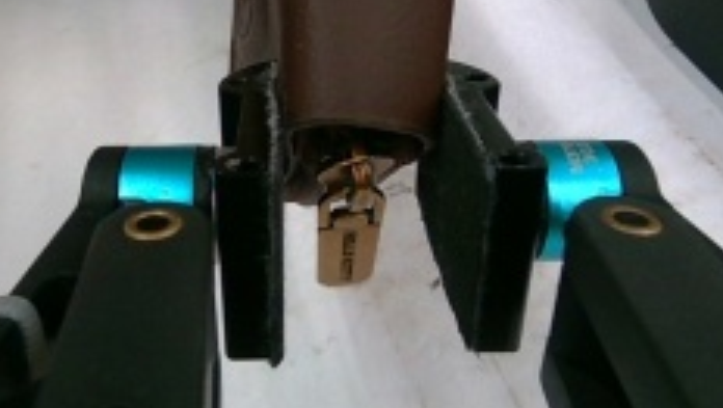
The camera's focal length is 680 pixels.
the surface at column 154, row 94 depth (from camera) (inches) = 10
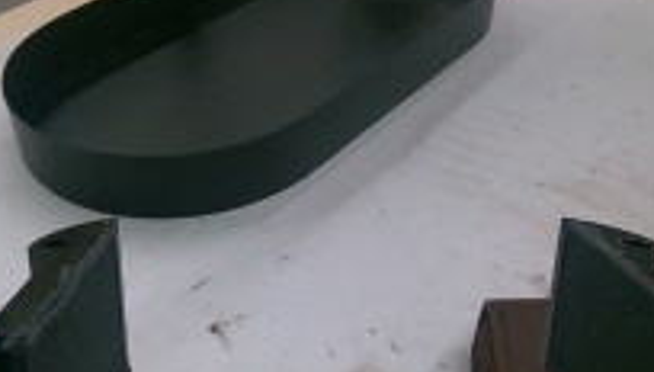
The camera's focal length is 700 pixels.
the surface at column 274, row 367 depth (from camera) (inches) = 9
